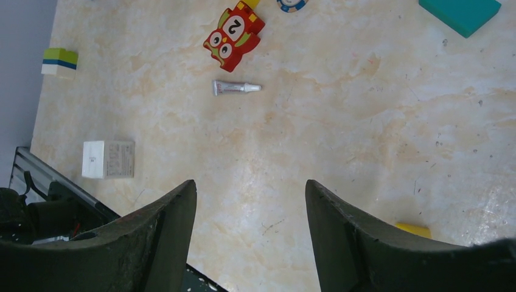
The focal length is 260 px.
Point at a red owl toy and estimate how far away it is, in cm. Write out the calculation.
Position in the image: (233, 39)
Opposite edges: (218, 21), (250, 51)
Apparent size = √((250 - 218)² + (51 - 21)²) = 44 px
Actual size ≈ 5.4 cm
Depth = focal length × actual size / apparent size = 260 × 5.4 / 44 = 31.9 cm
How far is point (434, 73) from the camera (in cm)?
21.6
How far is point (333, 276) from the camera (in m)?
0.099
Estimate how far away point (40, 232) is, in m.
0.409
